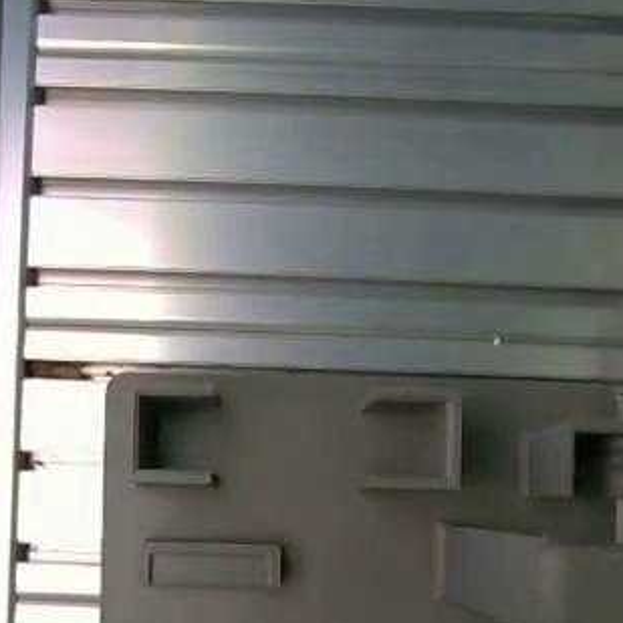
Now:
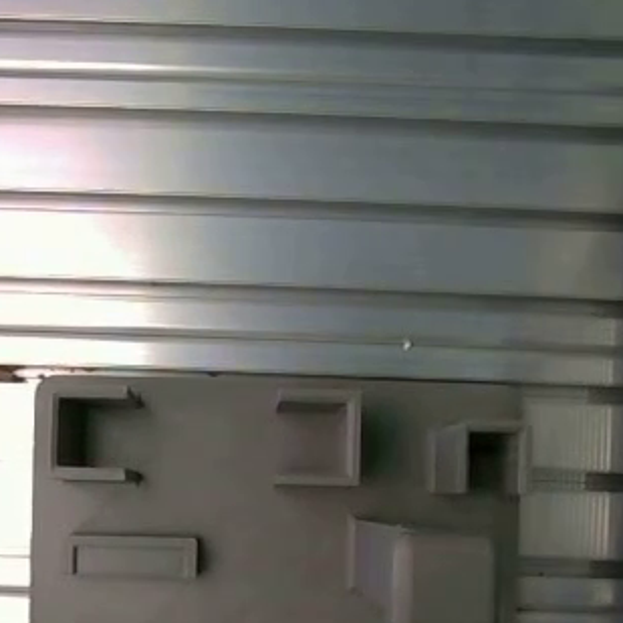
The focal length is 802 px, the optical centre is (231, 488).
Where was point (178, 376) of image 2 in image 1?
[258, 373]
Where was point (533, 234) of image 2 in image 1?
out of view
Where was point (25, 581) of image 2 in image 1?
[95, 590]
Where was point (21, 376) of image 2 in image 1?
[88, 373]
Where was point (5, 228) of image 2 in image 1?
[72, 218]
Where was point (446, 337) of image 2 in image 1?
[537, 333]
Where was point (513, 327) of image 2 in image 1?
[607, 322]
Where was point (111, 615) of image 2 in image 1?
out of view
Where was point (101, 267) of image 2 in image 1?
[174, 258]
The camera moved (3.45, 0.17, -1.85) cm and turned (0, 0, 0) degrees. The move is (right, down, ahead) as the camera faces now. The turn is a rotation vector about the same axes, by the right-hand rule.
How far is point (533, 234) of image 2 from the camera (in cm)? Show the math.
Same point in image 1: out of view, so can't triangulate
Estimated depth ≈ 36.2 cm
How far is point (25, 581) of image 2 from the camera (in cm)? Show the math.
Same point in image 1: (95, 590)
Lens distortion: small
Without the rotation = (95, 590) rotated by (0, 0, 0) degrees = (95, 590)
Shift in x = 95 - 25 = 70 px
Pixels from centre = 95 - 231 = -136 px
Depth = (focal length · move right - pixels from centre · move ahead) / shift = (802 · 3.45 - (-136) · (-1.85)) / 70 = (2766.9 - 251.6) / 70 = 2515.3 / 70 = 35.9 cm
